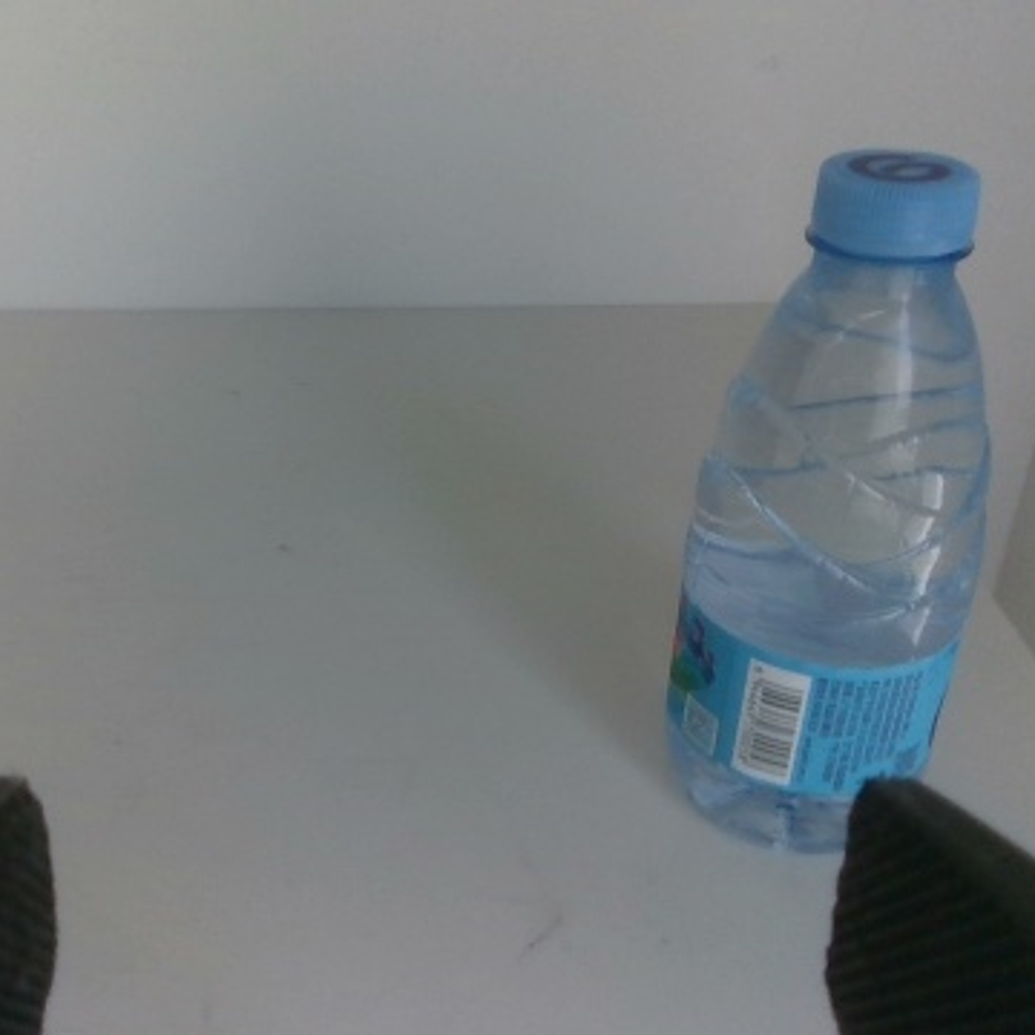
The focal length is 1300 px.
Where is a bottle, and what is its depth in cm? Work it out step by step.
Pixel: (832, 556)
Edge pixels: (777, 847), (909, 152)
Apparent span = √((909 - 777)² + (847 - 152)²) = 707 px
Actual span ≈ 16.3 cm
Distance = focal length × actual span / apparent span = 1300 × 16.3 / 707 = 30.0 cm
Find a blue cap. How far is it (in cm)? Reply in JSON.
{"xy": [895, 196], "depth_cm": 24.6}
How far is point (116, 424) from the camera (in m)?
0.54
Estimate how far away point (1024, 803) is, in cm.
34.1
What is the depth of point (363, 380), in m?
0.57
